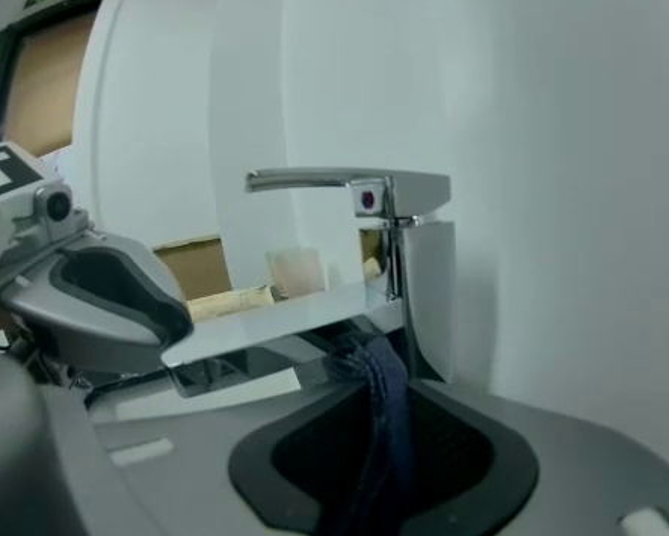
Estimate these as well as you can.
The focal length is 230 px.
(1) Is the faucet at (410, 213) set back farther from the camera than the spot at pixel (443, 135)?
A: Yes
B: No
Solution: B
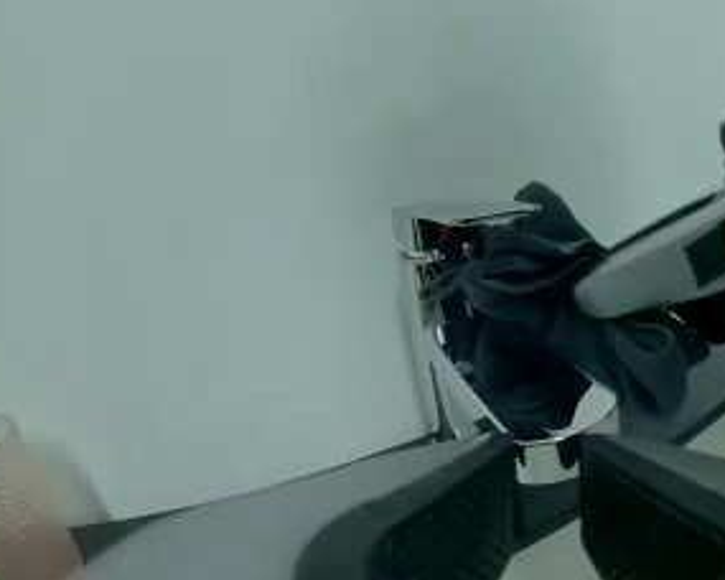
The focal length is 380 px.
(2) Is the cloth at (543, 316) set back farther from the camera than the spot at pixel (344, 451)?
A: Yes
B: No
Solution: B
